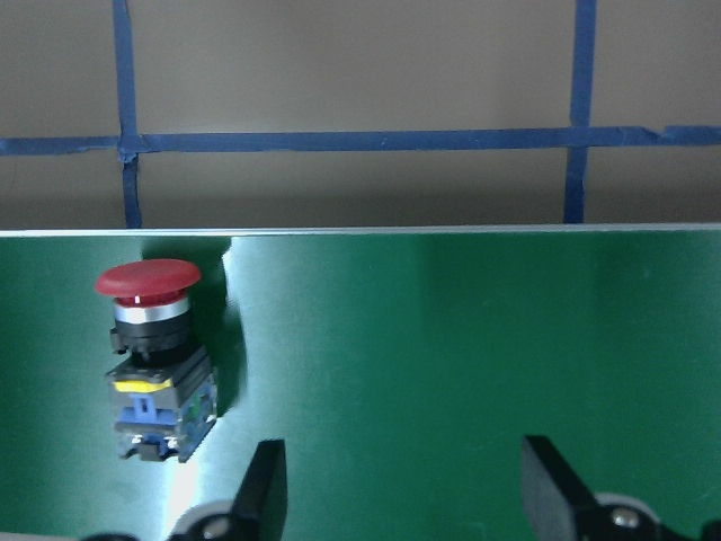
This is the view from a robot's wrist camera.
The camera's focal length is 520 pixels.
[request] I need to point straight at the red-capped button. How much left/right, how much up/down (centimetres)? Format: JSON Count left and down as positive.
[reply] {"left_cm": 9.4, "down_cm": -4.9}
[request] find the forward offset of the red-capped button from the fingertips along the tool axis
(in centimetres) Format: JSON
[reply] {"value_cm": 5.4}
